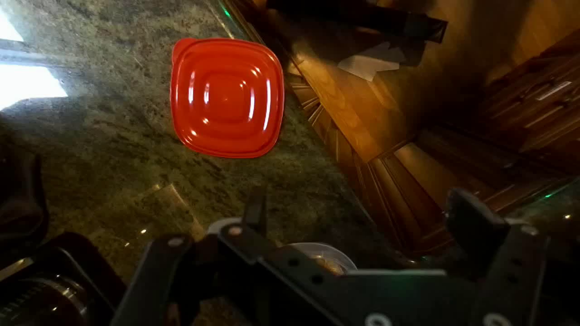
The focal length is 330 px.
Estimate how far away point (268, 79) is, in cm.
45.2
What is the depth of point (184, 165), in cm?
51.2
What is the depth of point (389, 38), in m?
1.190
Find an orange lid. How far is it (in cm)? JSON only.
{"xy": [227, 98], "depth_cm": 46.7}
